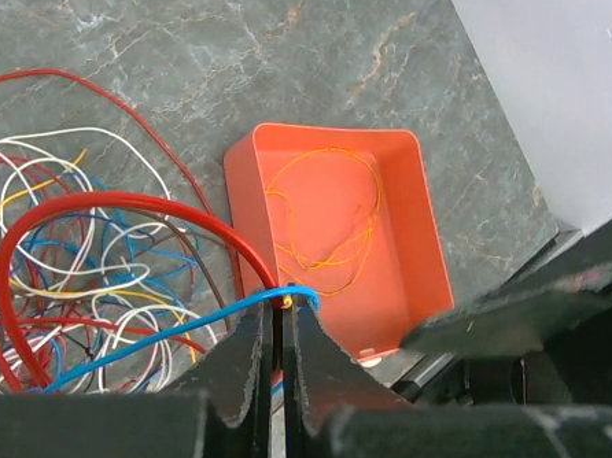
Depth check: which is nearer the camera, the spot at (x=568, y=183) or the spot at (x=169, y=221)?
the spot at (x=169, y=221)
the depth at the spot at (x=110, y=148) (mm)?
409mm
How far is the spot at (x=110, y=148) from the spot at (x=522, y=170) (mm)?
528mm
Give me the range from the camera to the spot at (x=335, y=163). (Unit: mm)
528mm
